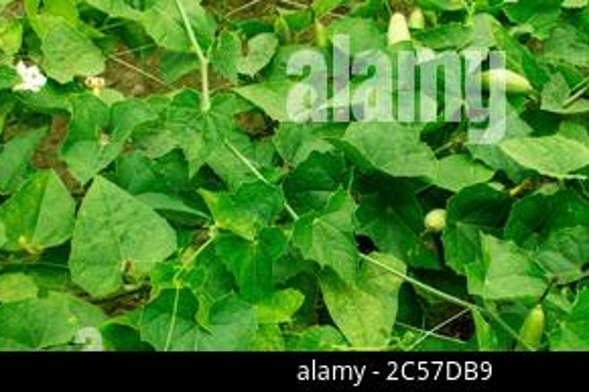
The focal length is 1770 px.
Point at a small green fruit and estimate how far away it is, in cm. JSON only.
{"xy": [508, 82], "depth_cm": 162.4}
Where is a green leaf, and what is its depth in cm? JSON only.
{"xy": [27, 323], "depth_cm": 139.9}
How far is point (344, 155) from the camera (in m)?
1.551
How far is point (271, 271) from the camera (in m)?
1.466
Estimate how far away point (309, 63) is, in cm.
166.2
